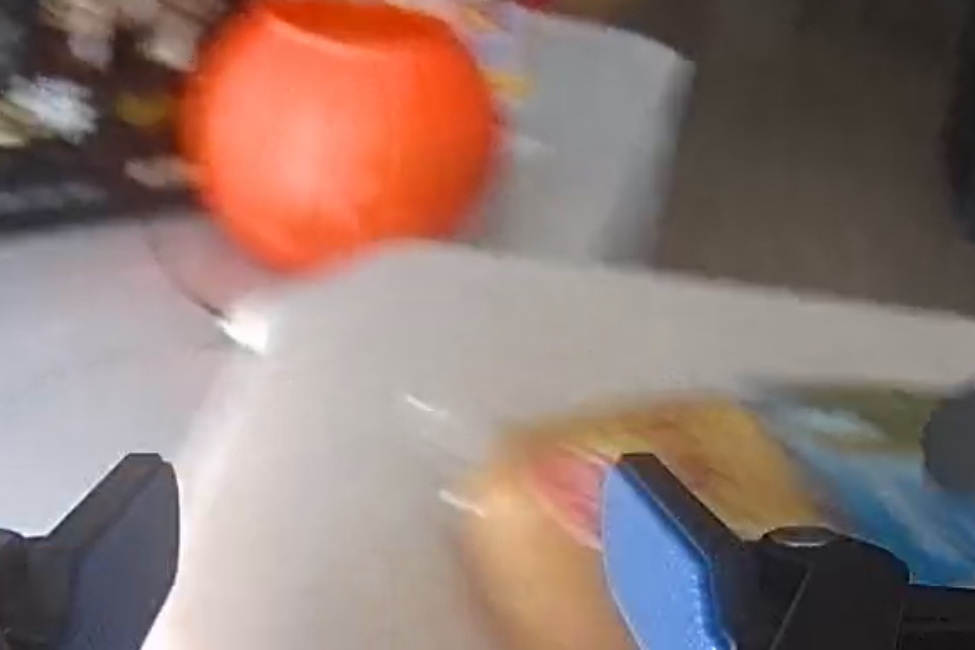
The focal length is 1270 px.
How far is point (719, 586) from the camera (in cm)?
10.4
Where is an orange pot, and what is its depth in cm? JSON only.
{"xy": [339, 123], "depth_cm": 57.5}
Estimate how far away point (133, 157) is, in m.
0.67
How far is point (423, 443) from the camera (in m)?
0.30
